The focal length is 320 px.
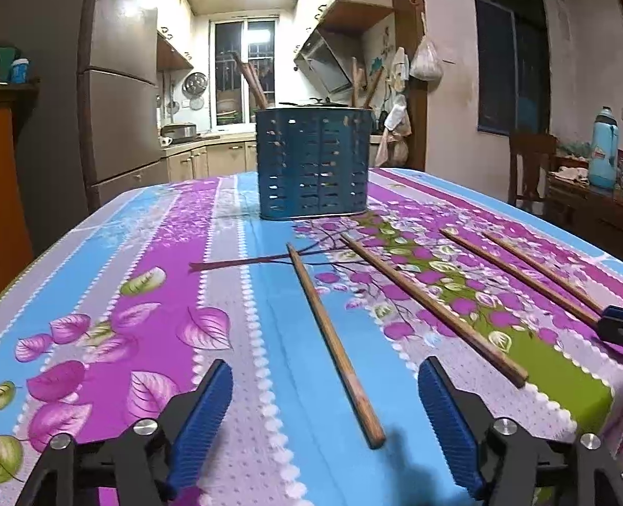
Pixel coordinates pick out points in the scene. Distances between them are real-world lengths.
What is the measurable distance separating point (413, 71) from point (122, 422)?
1694mm

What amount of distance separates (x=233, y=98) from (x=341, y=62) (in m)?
1.693

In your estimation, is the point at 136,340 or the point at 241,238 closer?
the point at 136,340

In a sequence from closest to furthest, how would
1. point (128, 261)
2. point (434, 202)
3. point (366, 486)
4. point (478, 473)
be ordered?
1. point (478, 473)
2. point (366, 486)
3. point (128, 261)
4. point (434, 202)

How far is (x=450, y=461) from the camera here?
0.233 ft

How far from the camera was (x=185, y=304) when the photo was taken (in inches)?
8.76

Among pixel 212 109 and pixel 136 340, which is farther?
pixel 212 109

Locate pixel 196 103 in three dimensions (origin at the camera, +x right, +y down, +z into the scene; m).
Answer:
(-1.268, -1.659, 3.139)

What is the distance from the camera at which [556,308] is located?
20.1cm

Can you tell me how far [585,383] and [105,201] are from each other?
41.18 inches

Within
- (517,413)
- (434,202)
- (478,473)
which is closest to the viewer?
(478,473)

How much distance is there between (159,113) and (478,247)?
3.426m

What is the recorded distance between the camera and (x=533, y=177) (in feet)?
5.525

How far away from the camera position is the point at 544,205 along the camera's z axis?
5.707 feet

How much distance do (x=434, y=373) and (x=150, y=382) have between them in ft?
0.464

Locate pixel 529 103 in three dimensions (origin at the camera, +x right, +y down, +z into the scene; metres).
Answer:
(1.493, -1.078, 1.688)

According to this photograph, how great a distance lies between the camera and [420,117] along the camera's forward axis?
1522 millimetres

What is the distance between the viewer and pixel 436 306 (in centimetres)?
20.7

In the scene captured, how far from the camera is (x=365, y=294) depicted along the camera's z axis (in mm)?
232

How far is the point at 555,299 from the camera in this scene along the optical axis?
211mm

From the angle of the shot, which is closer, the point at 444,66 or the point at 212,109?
the point at 444,66

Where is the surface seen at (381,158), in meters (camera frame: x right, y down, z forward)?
(0.383, -0.526, 1.709)

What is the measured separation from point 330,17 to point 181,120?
6.829 ft
